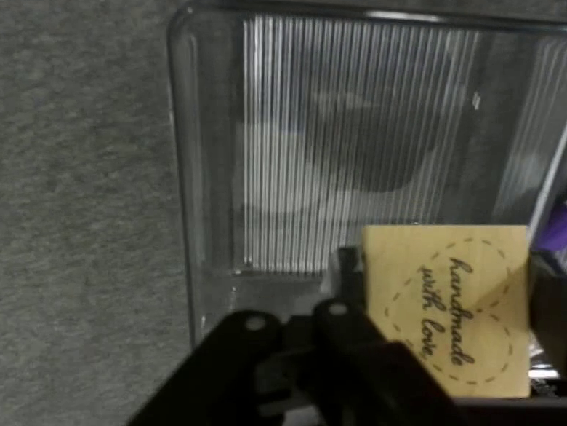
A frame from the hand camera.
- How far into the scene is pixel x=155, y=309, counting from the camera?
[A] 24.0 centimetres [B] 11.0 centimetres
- [A]
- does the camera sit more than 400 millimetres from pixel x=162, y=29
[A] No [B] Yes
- [A]
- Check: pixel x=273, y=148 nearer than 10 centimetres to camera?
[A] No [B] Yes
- [A]
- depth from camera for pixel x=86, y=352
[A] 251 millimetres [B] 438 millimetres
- [A]
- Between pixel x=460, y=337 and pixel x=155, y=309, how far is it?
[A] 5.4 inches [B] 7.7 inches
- [A]
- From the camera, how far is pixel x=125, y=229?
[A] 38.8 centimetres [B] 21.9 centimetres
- [B]
